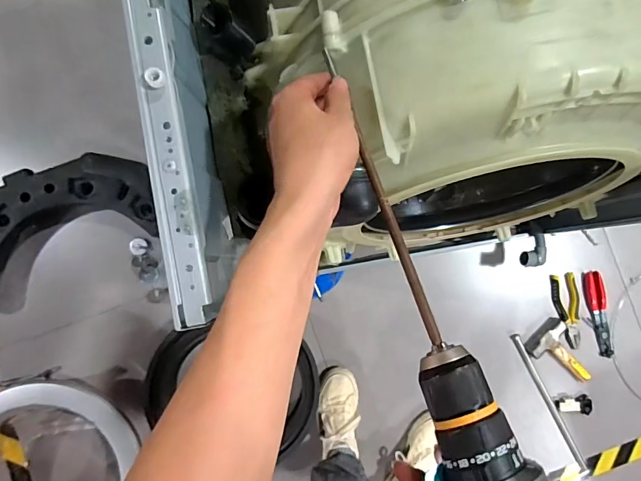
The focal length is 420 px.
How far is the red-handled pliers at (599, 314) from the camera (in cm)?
108.0
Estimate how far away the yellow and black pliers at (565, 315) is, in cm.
107.3
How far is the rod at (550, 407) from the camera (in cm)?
106.3
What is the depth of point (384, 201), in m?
0.317
